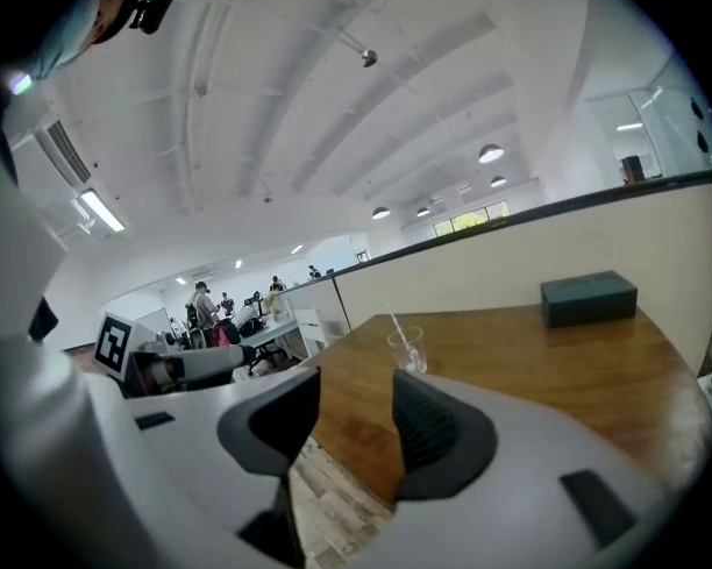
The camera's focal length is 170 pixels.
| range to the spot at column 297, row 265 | 5.5 m. |
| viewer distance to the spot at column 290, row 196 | 4.4 m. |
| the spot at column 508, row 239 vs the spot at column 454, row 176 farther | The spot at column 454, row 176. |
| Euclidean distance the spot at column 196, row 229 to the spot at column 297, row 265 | 3.0 m. |
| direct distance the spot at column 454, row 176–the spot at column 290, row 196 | 5.2 m. |
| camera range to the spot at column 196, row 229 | 3.1 m. |
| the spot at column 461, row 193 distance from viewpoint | 5.1 m. |
